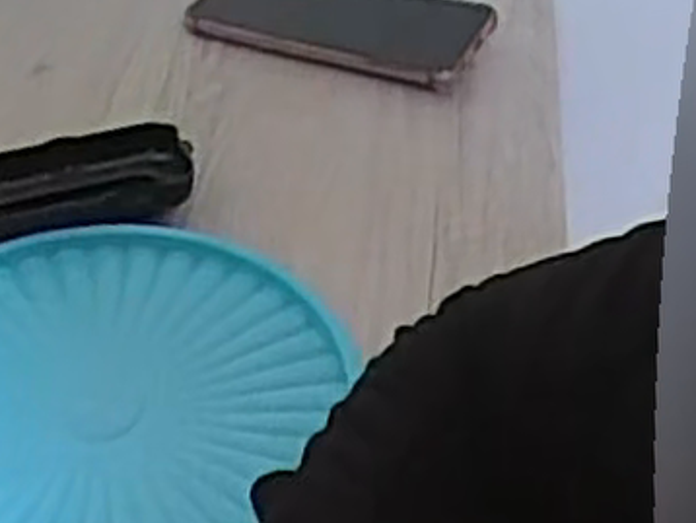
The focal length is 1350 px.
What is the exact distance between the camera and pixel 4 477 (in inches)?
19.54

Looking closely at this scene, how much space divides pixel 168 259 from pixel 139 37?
187mm

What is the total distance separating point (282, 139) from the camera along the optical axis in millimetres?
691

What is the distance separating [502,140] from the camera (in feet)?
2.24

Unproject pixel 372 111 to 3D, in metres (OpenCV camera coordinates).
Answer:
(0.013, -0.078, 0.701)

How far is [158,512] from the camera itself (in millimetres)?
488

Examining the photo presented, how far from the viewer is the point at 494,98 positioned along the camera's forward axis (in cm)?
70.6

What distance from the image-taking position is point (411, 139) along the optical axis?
27.24 inches

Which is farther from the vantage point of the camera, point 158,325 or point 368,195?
point 368,195

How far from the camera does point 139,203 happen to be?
0.61 m

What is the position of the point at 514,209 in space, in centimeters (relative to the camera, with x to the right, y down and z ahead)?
(7.8, -2.5, 63.7)

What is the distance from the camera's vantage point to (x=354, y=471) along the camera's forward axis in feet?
1.40

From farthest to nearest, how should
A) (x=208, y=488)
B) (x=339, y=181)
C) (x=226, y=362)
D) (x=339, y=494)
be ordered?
(x=339, y=181)
(x=226, y=362)
(x=208, y=488)
(x=339, y=494)

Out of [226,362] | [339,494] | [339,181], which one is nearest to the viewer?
[339,494]

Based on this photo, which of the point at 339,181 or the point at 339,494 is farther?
the point at 339,181

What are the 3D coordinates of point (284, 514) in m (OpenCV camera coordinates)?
(-0.020, 0.079, 0.425)

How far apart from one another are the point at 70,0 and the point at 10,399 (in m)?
0.31

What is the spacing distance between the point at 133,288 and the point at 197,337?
3.9cm

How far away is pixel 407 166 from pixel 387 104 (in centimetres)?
3.9

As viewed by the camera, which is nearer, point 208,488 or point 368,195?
point 208,488

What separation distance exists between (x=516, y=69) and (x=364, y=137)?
0.10 meters

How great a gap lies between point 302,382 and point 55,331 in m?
0.11

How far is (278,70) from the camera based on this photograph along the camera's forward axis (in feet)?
2.38
